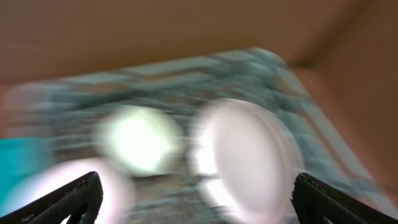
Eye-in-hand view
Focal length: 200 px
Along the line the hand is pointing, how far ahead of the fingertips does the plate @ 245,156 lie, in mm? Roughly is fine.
~187 millimetres

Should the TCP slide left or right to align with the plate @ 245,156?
Right

